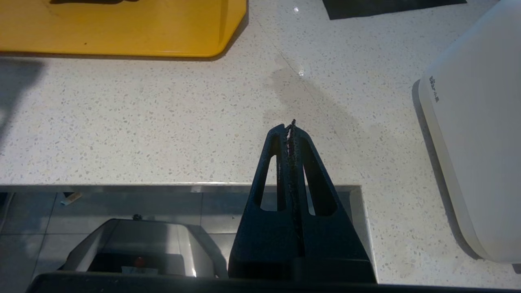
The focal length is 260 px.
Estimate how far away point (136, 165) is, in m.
0.301
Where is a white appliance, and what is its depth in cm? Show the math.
Pixel: (469, 90)
Edges: (469, 29), (469, 244)
Size in pixels = 244 - 29 = 215 px
Physical size ≈ 22.0 cm
Depth = focal length · physical size / size in pixels = 260 · 22.0 / 215 = 26.6 cm
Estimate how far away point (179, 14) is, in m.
0.389
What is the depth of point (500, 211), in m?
0.231
